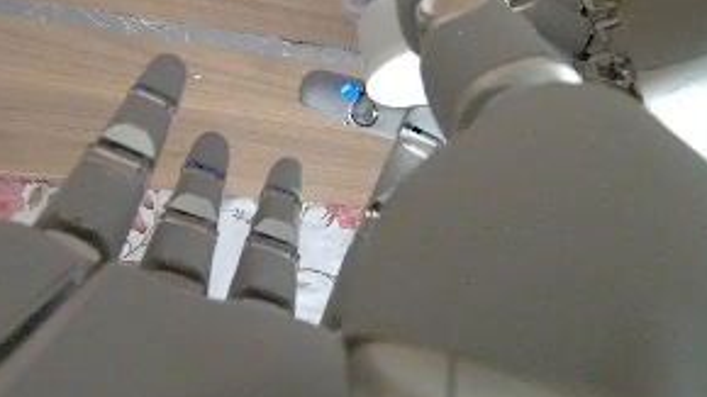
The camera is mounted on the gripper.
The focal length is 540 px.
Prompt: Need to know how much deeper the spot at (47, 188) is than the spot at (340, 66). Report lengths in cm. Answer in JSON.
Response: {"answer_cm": 13.3}

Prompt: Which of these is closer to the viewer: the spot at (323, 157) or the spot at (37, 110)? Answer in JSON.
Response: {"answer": "spot at (37, 110)"}

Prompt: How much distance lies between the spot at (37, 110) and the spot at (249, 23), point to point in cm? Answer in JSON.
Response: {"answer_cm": 19.5}

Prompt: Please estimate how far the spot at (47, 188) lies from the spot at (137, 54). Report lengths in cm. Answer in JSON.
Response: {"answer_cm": 24.6}

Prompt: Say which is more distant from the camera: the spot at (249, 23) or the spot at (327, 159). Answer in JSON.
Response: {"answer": "spot at (327, 159)"}

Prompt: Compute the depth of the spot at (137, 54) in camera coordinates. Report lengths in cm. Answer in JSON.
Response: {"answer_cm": 35.4}

